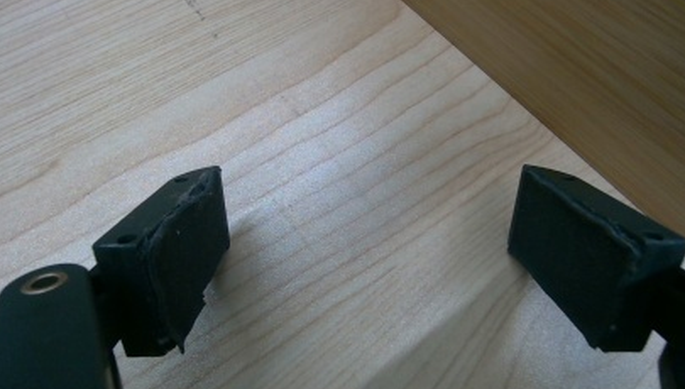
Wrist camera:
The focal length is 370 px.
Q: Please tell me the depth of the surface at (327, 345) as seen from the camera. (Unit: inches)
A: Approximately 3.5 in.
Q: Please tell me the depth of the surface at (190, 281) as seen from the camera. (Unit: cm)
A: I'd say 7.4 cm.
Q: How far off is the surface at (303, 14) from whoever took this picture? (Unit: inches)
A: Depth: 5.4 in.
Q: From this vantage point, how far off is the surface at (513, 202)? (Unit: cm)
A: Depth: 10.6 cm.
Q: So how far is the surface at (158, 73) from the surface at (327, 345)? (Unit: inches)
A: The distance is about 4.1 in.
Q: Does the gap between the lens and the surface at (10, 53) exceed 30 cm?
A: no
